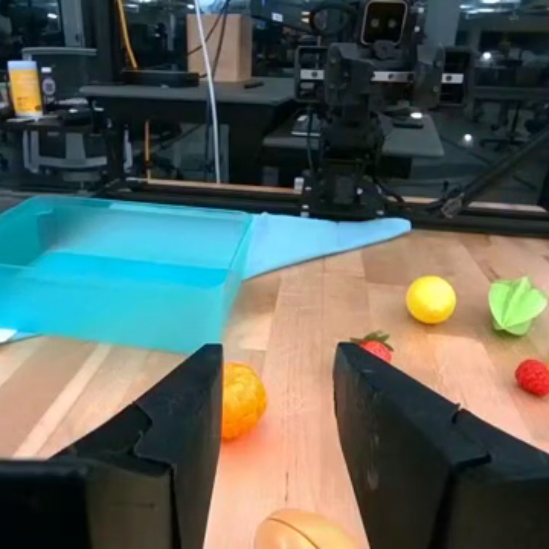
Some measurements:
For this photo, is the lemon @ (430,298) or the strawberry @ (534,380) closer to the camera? strawberry
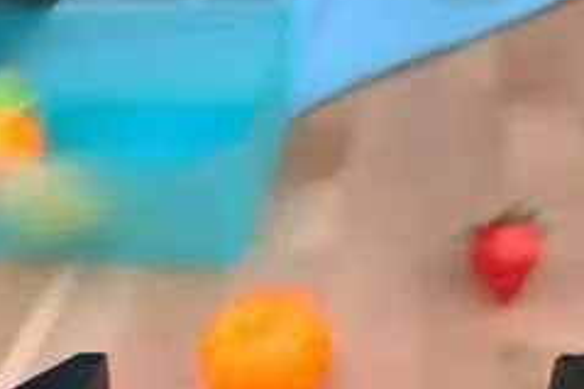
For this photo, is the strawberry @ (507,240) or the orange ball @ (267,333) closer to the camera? orange ball
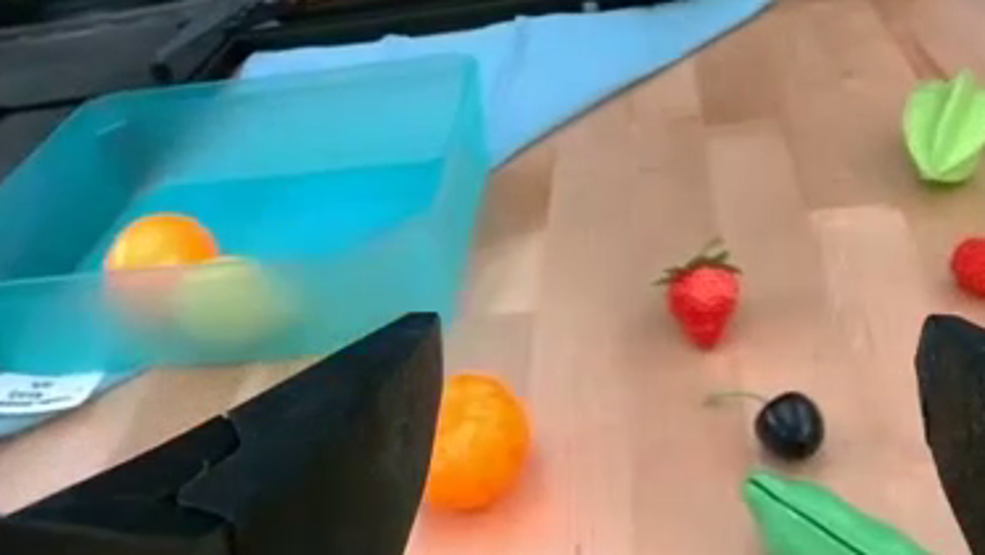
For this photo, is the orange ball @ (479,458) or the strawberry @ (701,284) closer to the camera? orange ball
